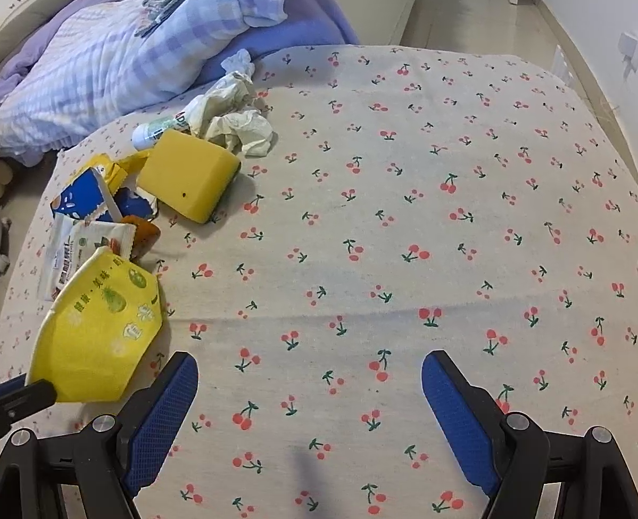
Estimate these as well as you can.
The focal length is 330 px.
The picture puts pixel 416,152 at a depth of 252 mm.
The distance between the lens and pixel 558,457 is 56 mm.
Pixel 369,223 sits 228 mm from the camera.
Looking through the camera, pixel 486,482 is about 58 mm away.
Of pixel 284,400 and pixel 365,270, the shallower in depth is pixel 284,400.
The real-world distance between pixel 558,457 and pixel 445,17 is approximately 1571 mm.
